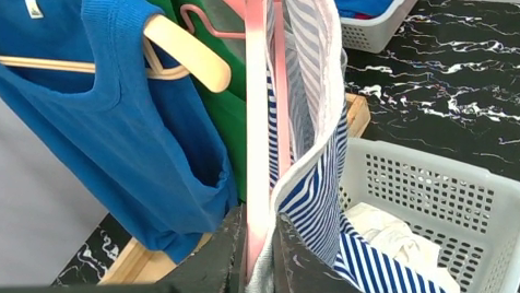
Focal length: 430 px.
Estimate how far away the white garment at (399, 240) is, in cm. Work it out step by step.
Actual size ≈ 14.6 cm
Endpoints: (348, 208), (449, 272)
Size in pixels = sqrt((449 - 348)^2 + (272 - 208)^2) = 120 px
Distance = focal length * actual size / size in pixels = 430 * 14.6 / 120 = 52.3 cm
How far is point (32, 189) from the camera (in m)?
0.683
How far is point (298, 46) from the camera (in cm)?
19.9
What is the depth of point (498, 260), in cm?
48.4
